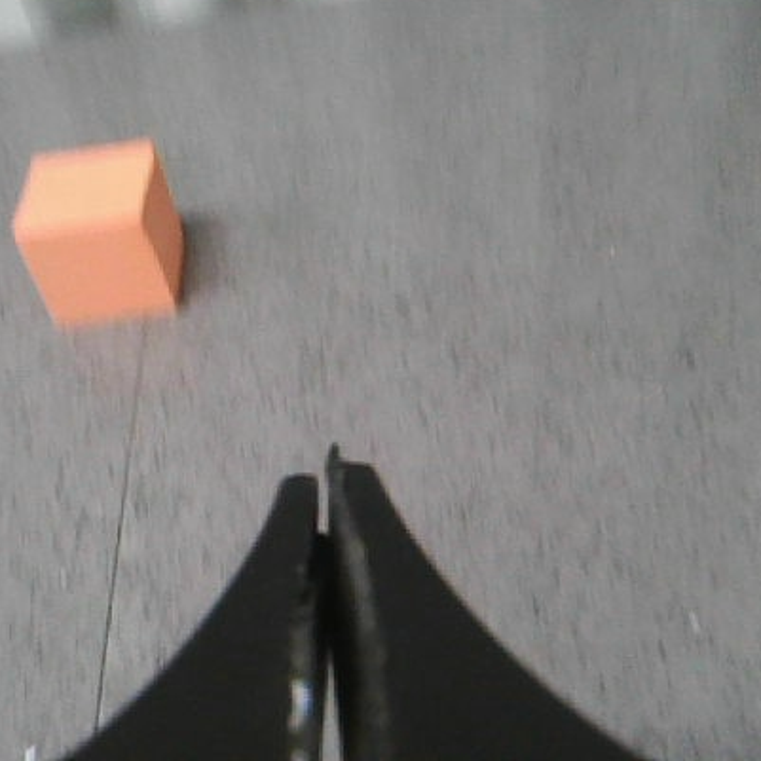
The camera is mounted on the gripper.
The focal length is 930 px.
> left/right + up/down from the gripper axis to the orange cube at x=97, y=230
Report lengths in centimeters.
10.2 cm left and 5.4 cm down
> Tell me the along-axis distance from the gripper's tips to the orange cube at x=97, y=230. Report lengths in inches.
11.9 in
